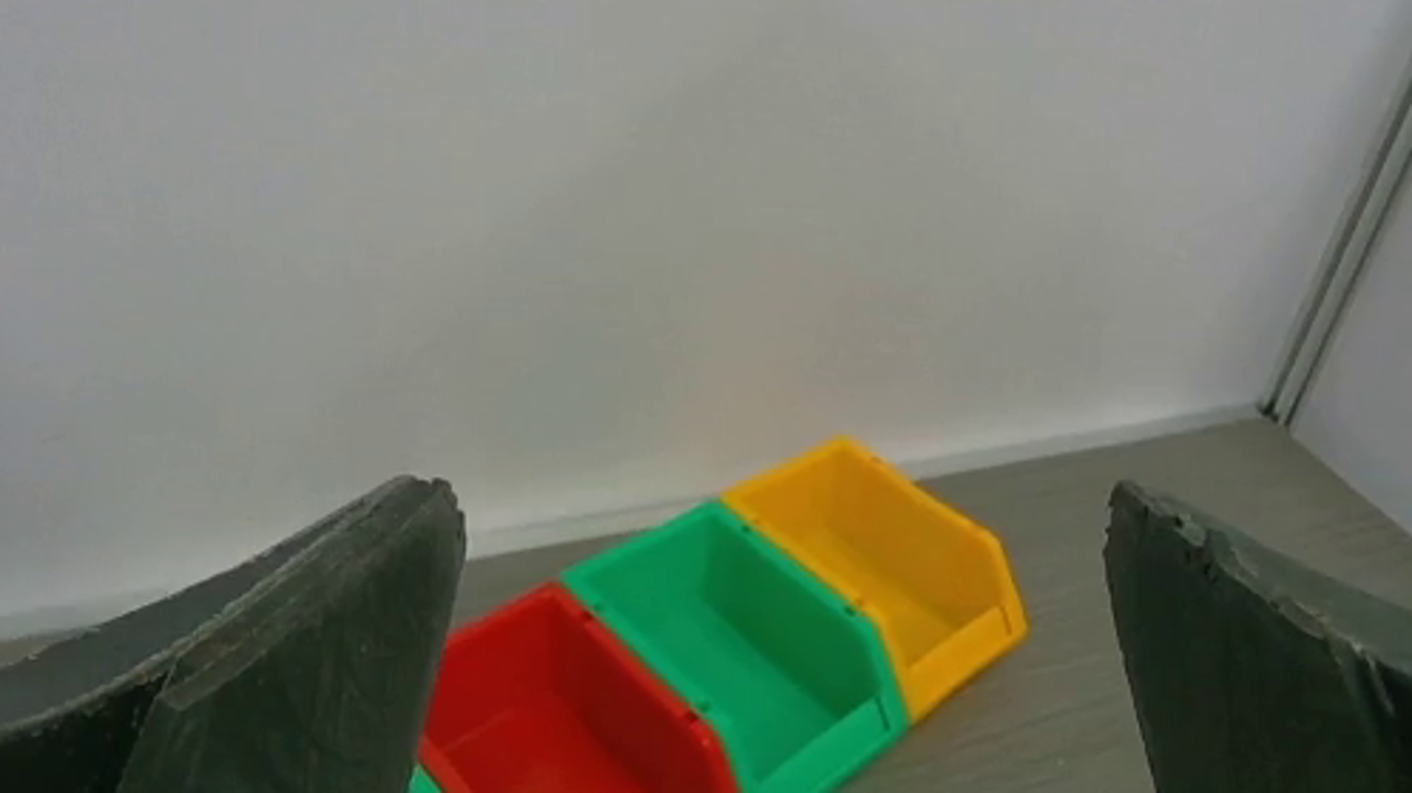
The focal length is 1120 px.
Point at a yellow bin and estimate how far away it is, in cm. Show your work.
Position in the image: (921, 567)
Opposite edges: (806, 456), (985, 665)
Span in pixels = sqrt((985 - 806)^2 + (665 - 456)^2) = 275 px
Actual span: about 18.2 cm
Depth = focal length * actual span / span in pixels = 1120 * 18.2 / 275 = 74.1 cm
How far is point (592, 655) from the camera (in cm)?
60.8
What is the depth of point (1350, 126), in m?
0.919
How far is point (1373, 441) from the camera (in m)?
0.989
